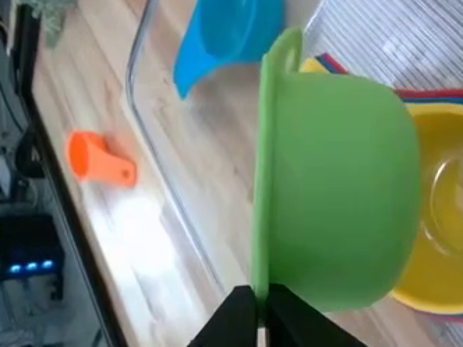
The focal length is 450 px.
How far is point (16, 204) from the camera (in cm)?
405.5
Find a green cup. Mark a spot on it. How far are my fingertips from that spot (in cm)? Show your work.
Where the fingertips would meet: at (259, 307), depth ~ 11.0 cm
Green cup: at (339, 162), depth ~ 10.3 cm
Ahead = object depth - fingertip depth = 10.3 - 11.0 = -0.7 cm
Right of the fingertips ~ 1.8 cm
Down from the fingertips ~ -3.4 cm
Straight-line distance = sqrt(ahead**2 + right**2 + down**2) = sqrt((-0.7)**2 + 1.8**2 + (-3.4)**2) = 3.9 cm
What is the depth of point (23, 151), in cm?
78.9
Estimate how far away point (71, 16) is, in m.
0.621
